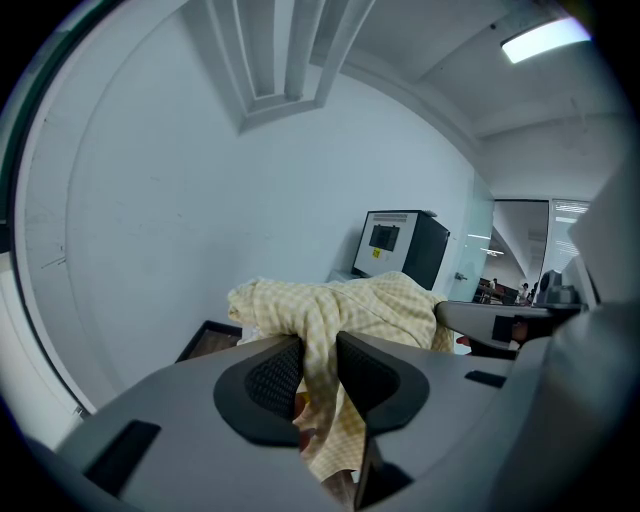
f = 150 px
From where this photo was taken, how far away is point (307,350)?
About 90 millimeters from the camera.
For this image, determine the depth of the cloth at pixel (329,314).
I'd estimate 101 millimeters.
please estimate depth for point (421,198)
I'd estimate 1233 millimeters.
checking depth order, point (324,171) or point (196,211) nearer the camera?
Point (196,211) sits closer.
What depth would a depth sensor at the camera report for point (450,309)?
Estimated at 130 millimeters.
